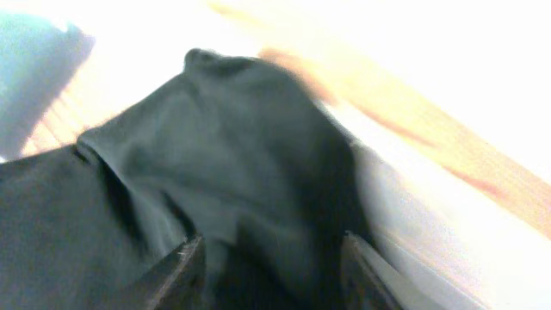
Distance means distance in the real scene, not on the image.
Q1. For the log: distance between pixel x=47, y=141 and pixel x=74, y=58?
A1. Taking depth into account, pixel x=47, y=141 and pixel x=74, y=58 are 9.1 centimeters apart.

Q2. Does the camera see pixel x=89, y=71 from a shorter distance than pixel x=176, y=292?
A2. No

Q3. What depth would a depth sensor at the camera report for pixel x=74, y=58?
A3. Measured from the camera, pixel x=74, y=58 is 26.2 centimeters away.

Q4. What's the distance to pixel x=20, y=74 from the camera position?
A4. Pixel x=20, y=74 appears at a camera distance of 24.3 centimeters.

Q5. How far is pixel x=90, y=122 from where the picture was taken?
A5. Measured from the camera, pixel x=90, y=122 is 23.6 centimeters away.

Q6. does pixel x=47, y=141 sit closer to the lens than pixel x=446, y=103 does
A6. Yes

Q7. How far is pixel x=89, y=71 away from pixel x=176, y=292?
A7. The segment joining pixel x=89, y=71 and pixel x=176, y=292 has a length of 26.6 centimeters.

